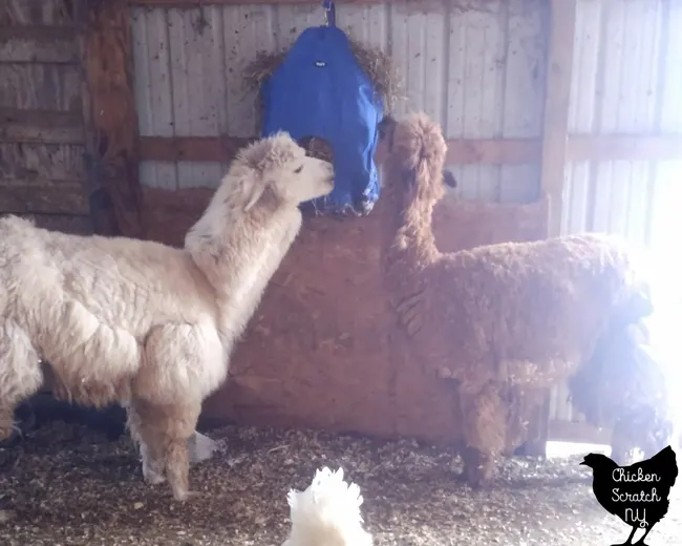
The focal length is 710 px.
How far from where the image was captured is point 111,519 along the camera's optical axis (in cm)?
296

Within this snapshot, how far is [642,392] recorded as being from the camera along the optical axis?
9.15ft

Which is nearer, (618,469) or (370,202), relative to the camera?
(618,469)

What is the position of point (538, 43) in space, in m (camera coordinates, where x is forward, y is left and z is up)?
(3.06, -0.85, 0.98)

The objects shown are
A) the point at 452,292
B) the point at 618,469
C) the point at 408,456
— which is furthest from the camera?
the point at 408,456

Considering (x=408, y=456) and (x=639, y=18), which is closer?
(x=639, y=18)

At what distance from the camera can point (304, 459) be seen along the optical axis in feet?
11.1

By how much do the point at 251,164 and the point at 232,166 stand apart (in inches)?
4.5

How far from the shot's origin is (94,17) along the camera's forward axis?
10.9ft

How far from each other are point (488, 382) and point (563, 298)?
1.50 feet

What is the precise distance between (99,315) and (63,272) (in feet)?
0.73

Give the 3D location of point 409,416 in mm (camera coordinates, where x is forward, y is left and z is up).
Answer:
(3590, -345, -720)

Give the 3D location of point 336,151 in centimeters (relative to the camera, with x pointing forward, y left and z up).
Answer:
(301, 2, 51)

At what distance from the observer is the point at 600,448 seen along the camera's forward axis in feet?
9.52

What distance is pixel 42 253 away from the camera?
9.12 feet

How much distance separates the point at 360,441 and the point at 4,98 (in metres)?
2.46

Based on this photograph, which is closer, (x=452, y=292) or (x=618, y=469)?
(x=618, y=469)

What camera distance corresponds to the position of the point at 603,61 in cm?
301

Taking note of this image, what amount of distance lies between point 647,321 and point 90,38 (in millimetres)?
2767

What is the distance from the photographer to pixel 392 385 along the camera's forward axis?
11.7ft

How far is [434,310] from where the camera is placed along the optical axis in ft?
9.61

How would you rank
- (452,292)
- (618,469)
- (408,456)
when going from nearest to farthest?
1. (618,469)
2. (452,292)
3. (408,456)

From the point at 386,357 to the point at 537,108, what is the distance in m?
1.37
